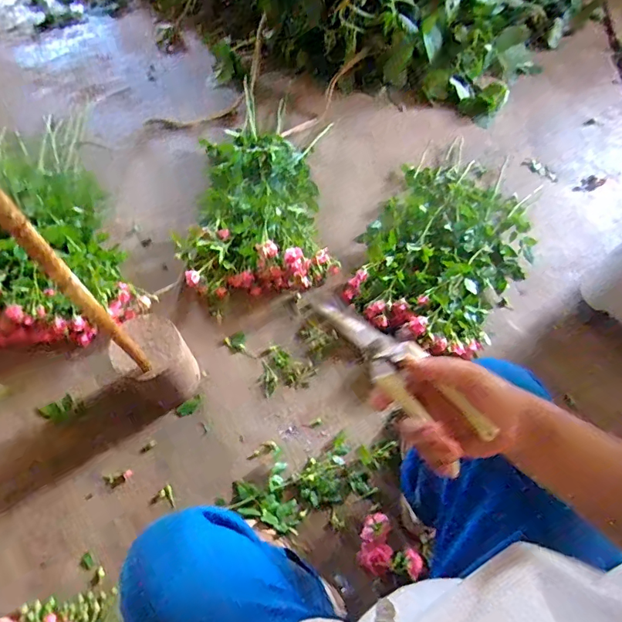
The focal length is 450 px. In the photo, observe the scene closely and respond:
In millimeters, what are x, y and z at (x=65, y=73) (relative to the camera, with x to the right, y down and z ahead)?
(-784, -757, 1450)

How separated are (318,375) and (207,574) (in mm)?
526

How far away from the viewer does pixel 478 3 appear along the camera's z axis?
134.7 cm

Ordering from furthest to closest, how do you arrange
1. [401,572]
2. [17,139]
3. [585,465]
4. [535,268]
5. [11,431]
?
[17,139]
[535,268]
[11,431]
[401,572]
[585,465]

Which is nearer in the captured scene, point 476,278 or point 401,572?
point 401,572

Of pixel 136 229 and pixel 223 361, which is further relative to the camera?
pixel 136 229

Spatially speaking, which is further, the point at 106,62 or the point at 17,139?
the point at 106,62

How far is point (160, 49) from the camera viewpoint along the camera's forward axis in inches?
57.92

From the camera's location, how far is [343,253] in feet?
3.79

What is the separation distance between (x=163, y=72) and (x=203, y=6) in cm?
26.0

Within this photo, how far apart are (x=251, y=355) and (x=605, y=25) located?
178.0cm

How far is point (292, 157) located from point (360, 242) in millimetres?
307

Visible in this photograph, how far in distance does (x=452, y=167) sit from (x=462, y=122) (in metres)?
0.19

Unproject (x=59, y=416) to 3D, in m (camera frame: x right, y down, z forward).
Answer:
(-0.517, 0.216, 0.933)

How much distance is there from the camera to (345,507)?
859mm

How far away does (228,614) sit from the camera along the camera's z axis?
0.46 metres

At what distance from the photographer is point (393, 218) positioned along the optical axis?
109.2 centimetres

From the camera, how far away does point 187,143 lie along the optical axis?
128.0 centimetres

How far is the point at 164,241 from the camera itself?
112.8cm

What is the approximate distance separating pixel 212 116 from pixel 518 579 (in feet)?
4.45

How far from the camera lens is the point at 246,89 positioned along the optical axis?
4.388 feet

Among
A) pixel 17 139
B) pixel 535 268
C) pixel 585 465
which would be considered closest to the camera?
pixel 585 465

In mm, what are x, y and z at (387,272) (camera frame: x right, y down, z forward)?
(169, -85, 1010)
